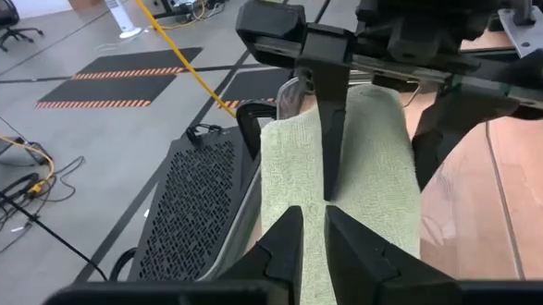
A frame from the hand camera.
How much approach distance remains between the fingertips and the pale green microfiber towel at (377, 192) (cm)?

Around 5.6 centimeters

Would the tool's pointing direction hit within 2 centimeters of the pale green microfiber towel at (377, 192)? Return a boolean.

False

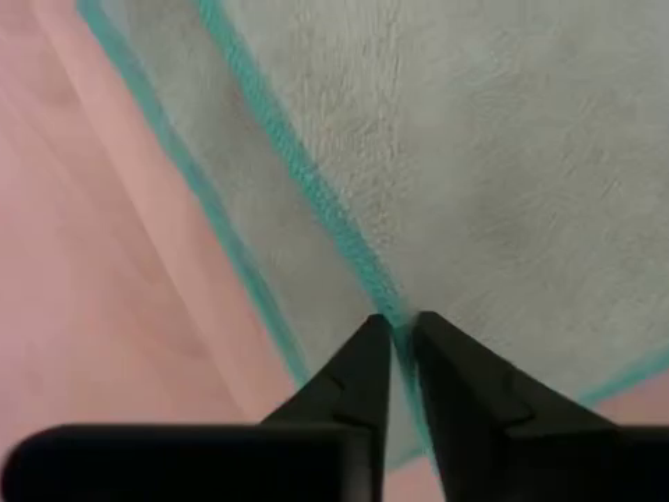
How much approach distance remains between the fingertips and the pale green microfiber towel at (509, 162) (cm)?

Around 3.6 centimeters

